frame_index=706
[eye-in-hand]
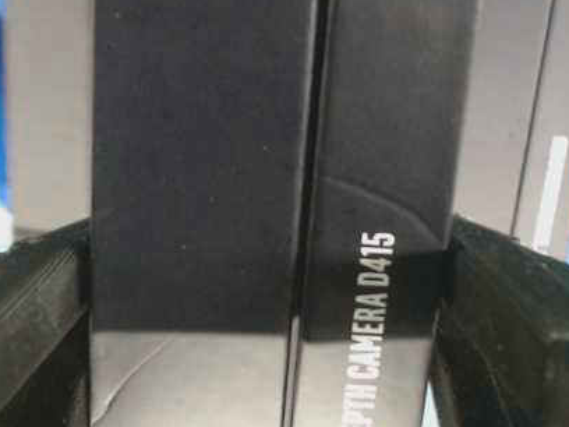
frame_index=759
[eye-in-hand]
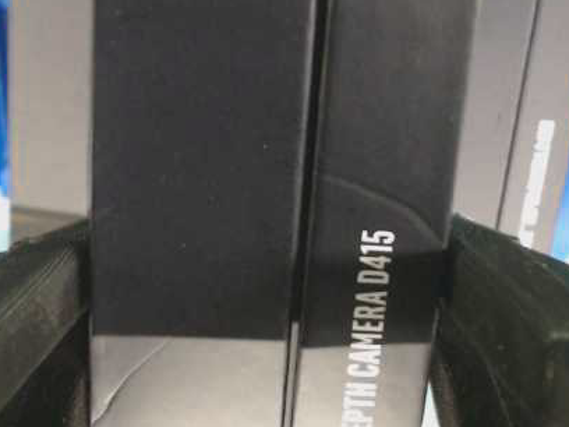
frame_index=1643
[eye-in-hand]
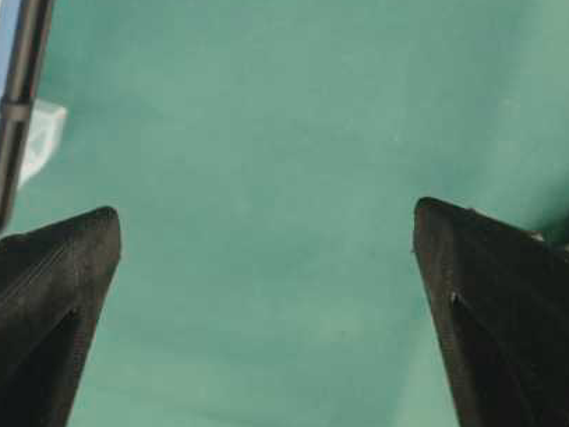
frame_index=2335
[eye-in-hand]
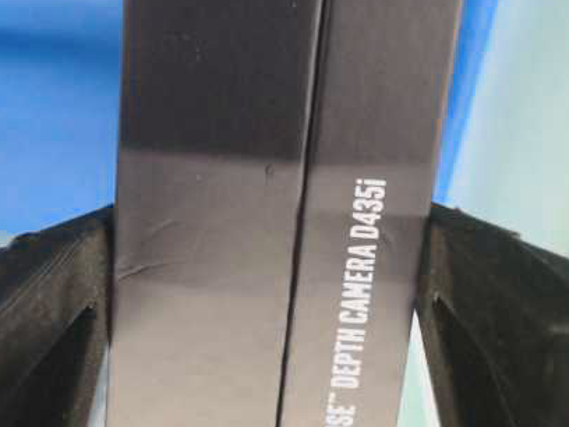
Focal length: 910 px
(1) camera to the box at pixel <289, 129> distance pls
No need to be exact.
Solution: 13 centimetres
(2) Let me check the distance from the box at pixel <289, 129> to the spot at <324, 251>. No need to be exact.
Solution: 2 centimetres
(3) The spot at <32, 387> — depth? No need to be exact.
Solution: 13 centimetres
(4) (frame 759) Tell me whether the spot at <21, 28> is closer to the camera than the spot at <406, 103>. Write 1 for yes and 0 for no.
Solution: 0
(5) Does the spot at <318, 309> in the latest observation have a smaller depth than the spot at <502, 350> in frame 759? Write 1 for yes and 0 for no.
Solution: 0
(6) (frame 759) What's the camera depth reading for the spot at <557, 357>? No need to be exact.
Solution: 9 centimetres
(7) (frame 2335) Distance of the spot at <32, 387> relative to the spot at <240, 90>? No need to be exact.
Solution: 5 centimetres
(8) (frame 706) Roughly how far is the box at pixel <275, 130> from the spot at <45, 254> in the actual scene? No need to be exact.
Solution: 4 centimetres
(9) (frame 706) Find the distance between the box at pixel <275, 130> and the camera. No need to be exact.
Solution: 11 centimetres
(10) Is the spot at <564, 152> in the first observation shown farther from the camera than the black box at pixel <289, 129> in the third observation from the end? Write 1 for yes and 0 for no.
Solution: 1
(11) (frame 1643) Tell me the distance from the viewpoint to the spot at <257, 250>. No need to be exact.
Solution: 34 centimetres
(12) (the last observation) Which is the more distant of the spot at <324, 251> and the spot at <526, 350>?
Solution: the spot at <324, 251>
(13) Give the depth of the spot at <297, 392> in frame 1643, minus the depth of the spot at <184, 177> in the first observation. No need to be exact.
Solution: 25 centimetres
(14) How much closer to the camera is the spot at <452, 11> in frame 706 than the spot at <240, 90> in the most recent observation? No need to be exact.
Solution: 2 centimetres
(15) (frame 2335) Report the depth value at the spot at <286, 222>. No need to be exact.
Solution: 14 centimetres
